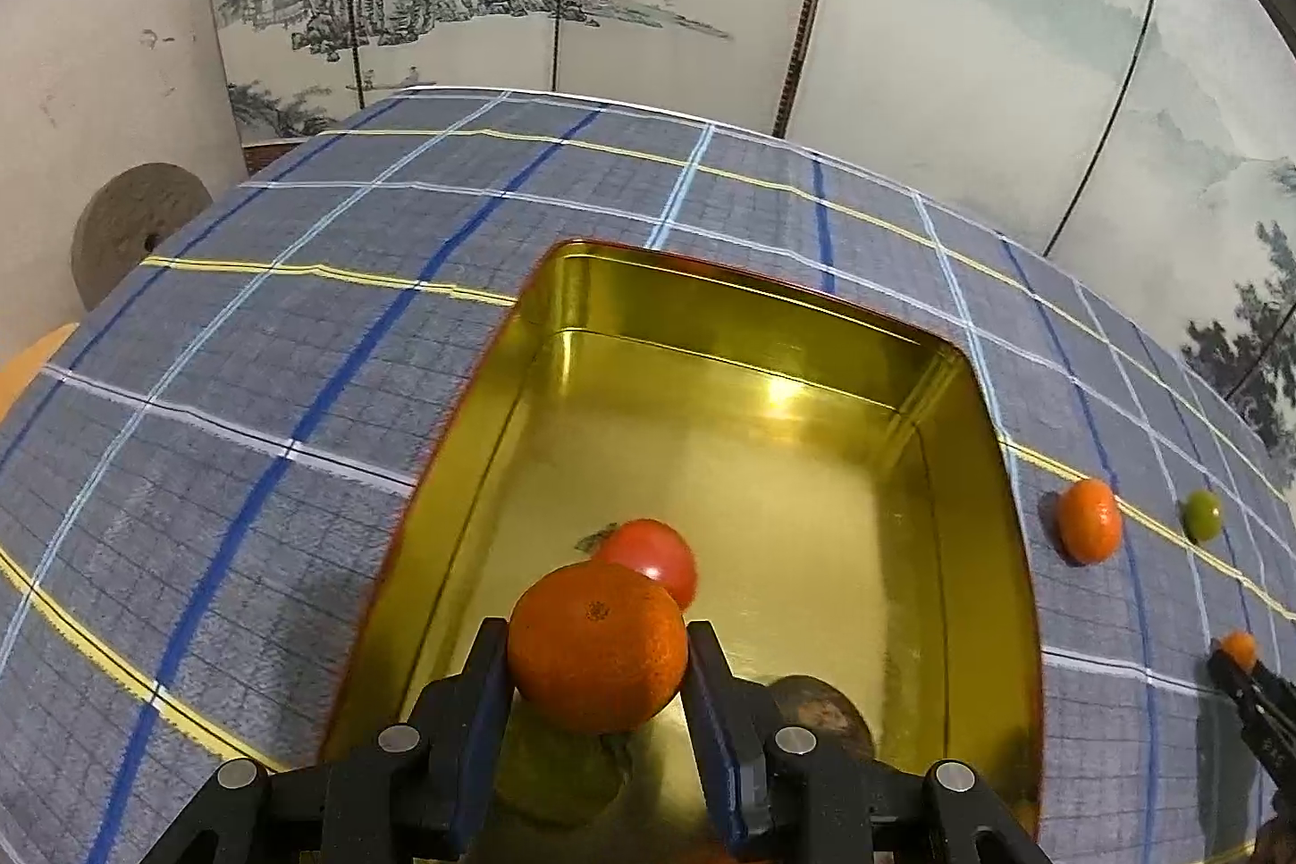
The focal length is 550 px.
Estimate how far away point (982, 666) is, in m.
0.139
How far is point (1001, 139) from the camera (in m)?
0.520
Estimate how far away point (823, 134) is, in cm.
65.1
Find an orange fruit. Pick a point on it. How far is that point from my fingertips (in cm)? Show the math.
Where the fingertips would meet: pixel (592, 634), depth ≈ 13.1 cm
Orange fruit: pixel (593, 634), depth ≈ 10.4 cm
Forward = object depth - fingertip depth = 10.4 - 13.1 = -2.7 cm
Right of the fingertips ≈ 0.0 cm
Down from the fingertips ≈ -0.7 cm
Total distance = sqrt(forward^2 + right^2 + down^2) = sqrt((-2.7)^2 + 0.0^2 + (-0.7)^2) = 2.8 cm
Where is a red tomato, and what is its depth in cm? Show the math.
Location: (653, 549)
Opposite edges: (613, 531), (696, 579)
Size in pixels = sqrt((696 - 613)^2 + (579 - 531)^2) = 96 px
True size ≈ 2.8 cm
Distance from the camera = focal length * true size / size in pixels = 550 * 2.8 / 96 = 16.0 cm
